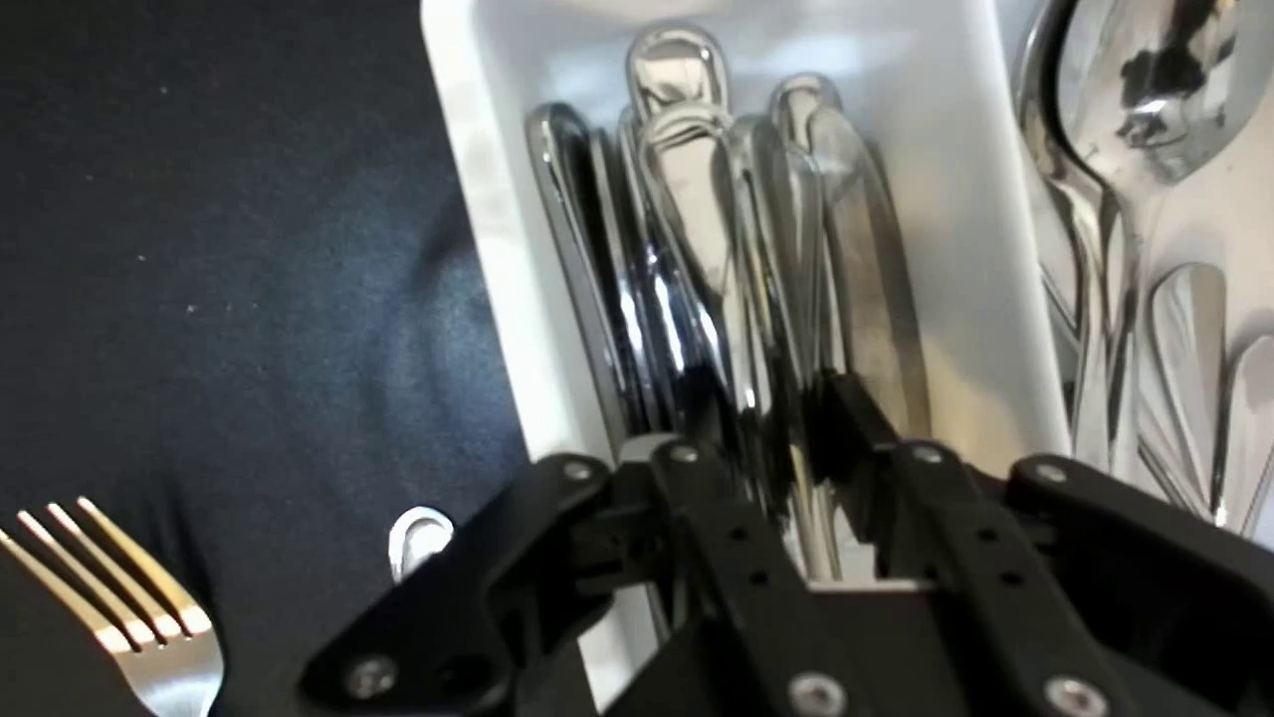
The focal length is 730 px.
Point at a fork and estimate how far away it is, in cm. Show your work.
Pixel: (165, 650)
Endpoints: (91, 633), (163, 569)
Size in the image = sqrt((163 - 91)**2 + (633 - 569)**2) = 96 px
Physical size ~ 2.4 cm
Distance from the camera = focal length * physical size / size in the image = 730 * 2.4 / 96 = 18.2 cm
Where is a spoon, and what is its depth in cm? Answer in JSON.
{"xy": [1166, 63], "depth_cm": 14.7}
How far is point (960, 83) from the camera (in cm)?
13.5
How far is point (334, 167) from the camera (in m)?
0.174
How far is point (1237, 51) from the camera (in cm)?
14.5
